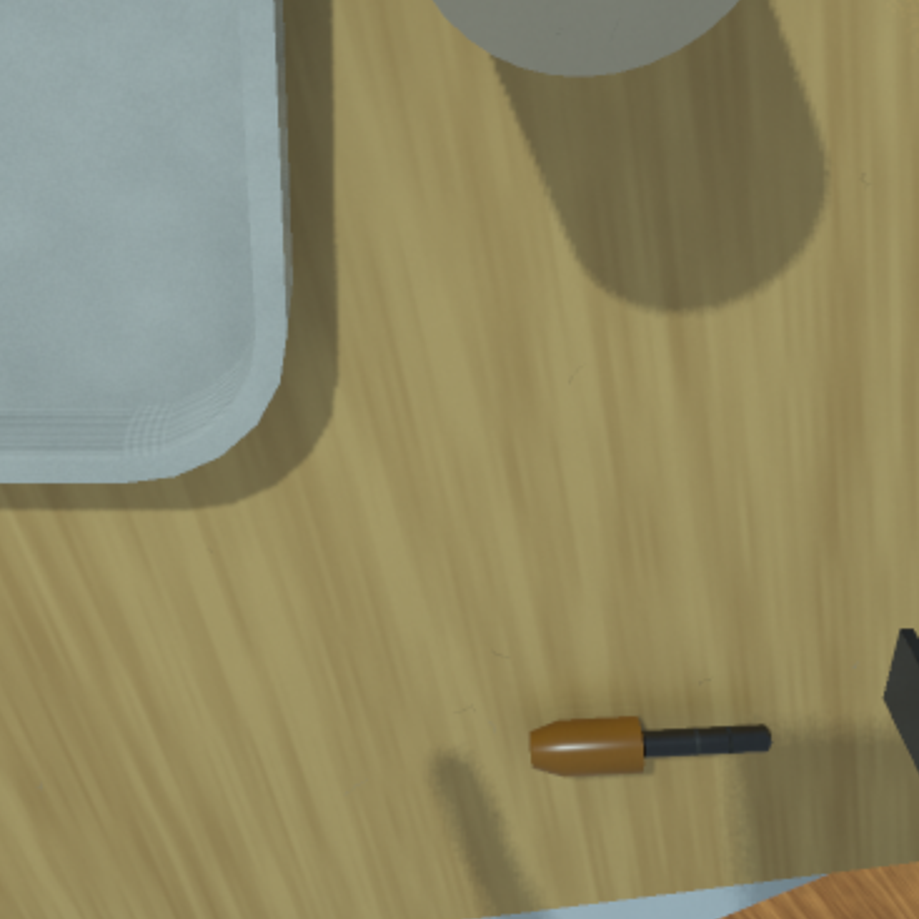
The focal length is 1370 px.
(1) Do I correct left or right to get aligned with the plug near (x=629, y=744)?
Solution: right
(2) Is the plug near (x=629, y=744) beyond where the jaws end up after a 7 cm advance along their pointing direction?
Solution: yes
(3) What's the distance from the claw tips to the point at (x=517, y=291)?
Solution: 16 cm
